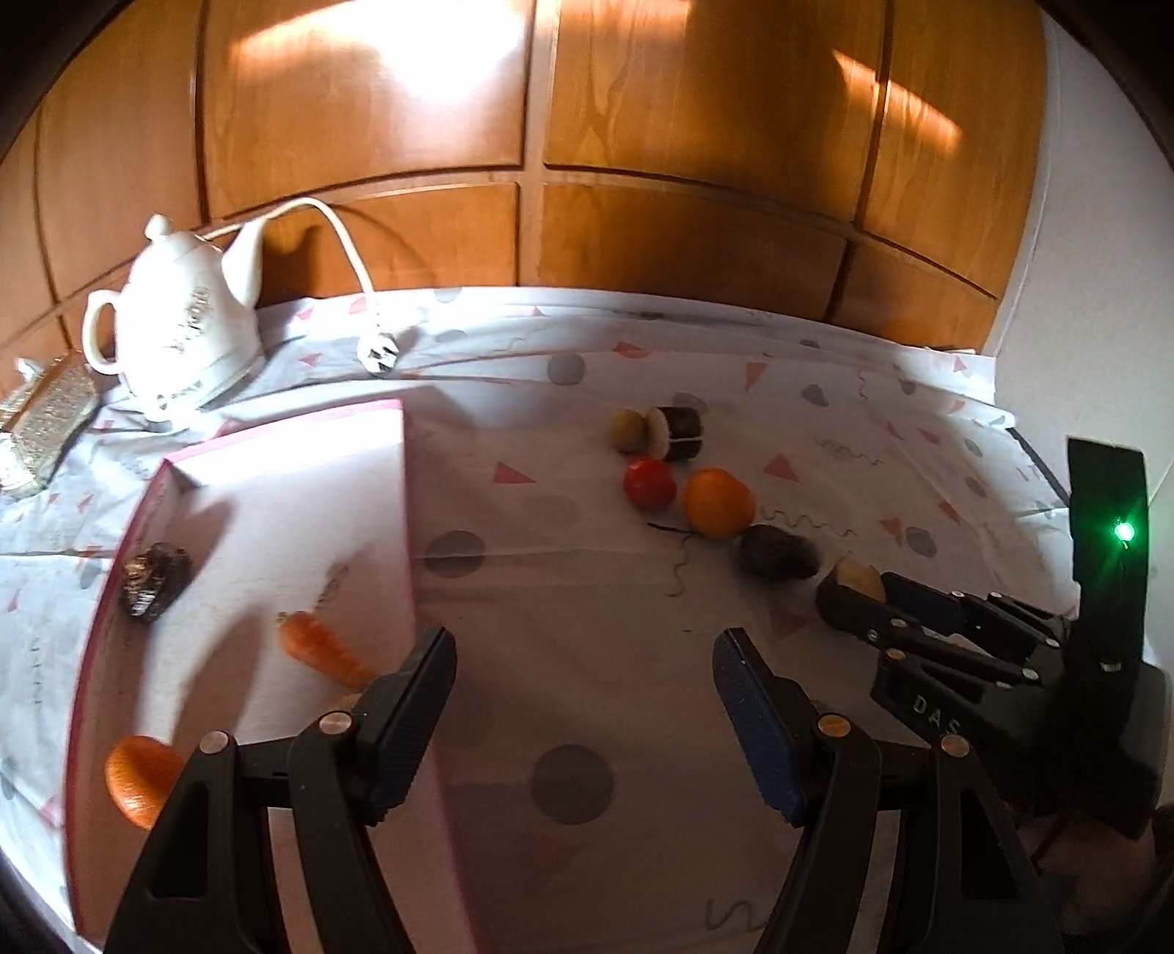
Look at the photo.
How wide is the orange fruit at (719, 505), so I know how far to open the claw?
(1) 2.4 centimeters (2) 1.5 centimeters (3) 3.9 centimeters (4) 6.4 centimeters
3
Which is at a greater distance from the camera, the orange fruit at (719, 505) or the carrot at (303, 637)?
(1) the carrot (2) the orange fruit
2
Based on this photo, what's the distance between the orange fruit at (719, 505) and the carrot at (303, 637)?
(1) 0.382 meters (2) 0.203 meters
2
